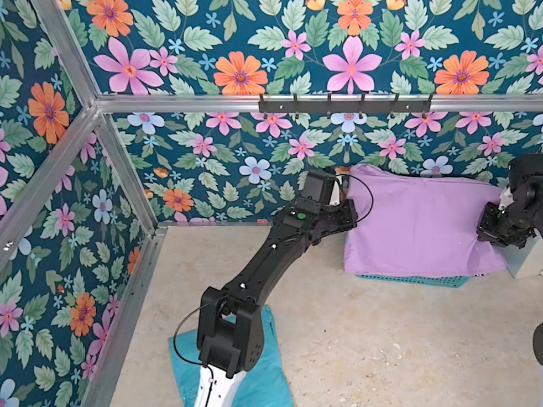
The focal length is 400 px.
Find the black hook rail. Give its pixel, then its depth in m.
(296, 106), 0.943 m
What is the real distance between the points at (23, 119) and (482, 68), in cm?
94.8
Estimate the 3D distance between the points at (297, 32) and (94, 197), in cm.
62.3
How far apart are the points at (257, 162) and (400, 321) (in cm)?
56.6
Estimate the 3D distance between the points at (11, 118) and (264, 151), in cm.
53.4
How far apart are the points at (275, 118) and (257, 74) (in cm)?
11.7
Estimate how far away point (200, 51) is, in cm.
87.0
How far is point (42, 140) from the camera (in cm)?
81.5
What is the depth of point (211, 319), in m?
0.622
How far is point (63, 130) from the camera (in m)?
0.872
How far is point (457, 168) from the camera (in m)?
1.118
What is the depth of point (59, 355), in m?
0.871
